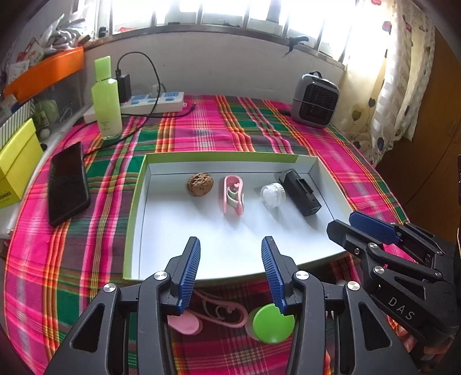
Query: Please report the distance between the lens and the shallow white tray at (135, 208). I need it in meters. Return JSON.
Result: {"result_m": 0.149}
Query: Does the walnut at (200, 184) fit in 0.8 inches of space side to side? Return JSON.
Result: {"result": false}
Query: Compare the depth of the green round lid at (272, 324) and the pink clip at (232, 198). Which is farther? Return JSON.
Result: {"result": "pink clip"}
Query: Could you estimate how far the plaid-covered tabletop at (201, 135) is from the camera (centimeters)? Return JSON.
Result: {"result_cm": 28.4}
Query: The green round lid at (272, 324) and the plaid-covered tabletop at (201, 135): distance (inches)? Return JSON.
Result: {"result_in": 11.0}
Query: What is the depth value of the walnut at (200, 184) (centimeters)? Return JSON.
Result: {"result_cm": 18.5}
